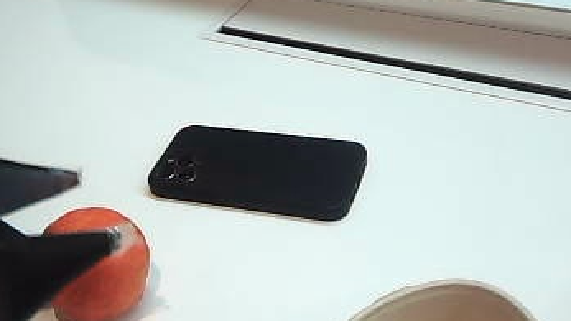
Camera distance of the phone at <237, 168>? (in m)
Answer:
It's roughly 0.587 m from the lens.
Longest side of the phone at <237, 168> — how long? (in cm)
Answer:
Around 16.6 cm, longest side.
